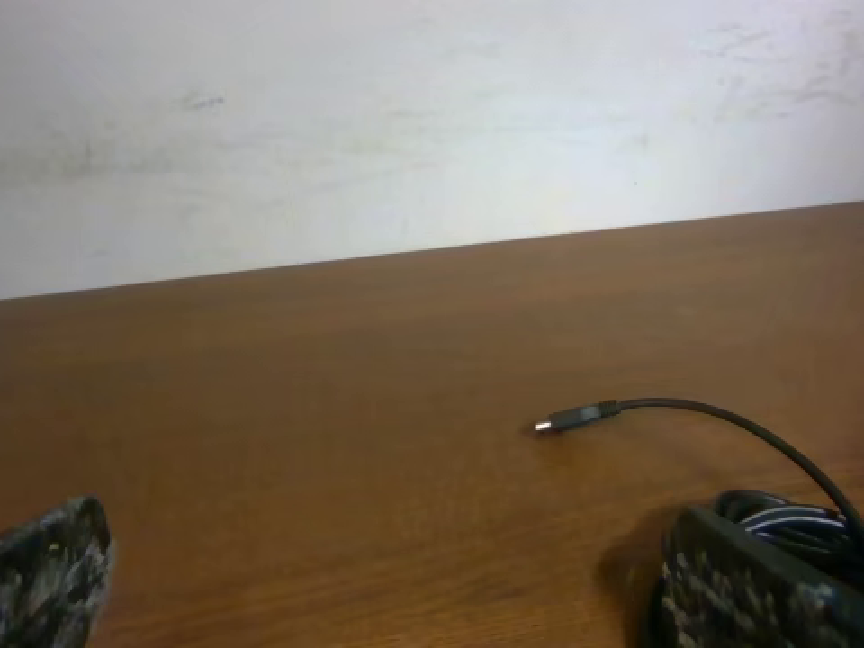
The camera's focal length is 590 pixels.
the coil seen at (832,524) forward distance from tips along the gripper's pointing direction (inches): 5.1
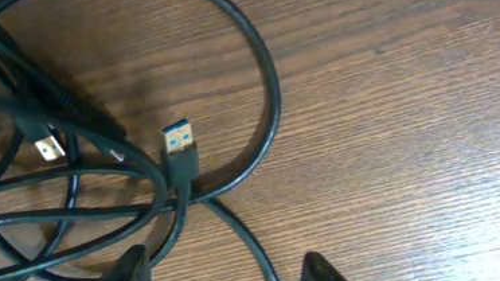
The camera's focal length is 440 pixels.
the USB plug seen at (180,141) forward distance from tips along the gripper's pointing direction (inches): 4.9
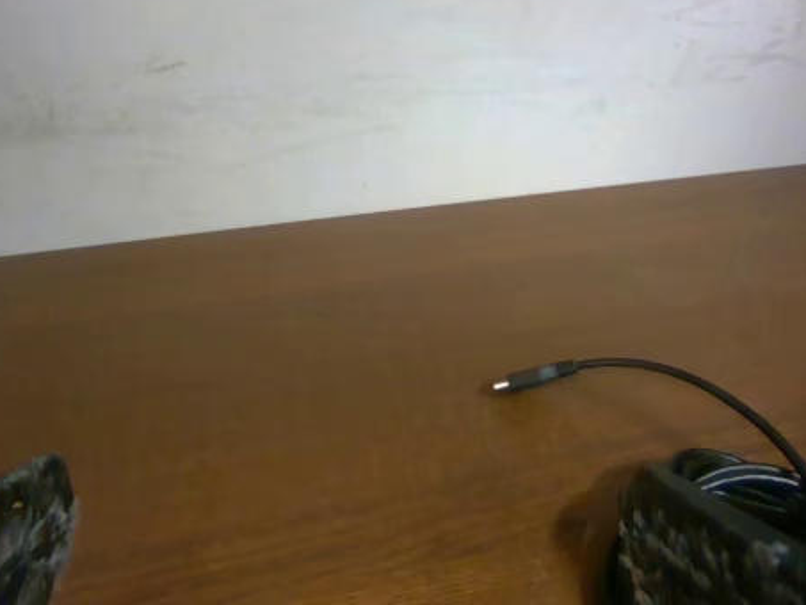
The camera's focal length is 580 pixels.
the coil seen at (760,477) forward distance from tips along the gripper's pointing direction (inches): 5.3
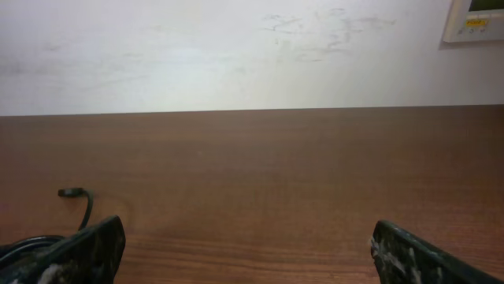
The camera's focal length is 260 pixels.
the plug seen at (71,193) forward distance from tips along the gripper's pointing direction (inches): 9.7
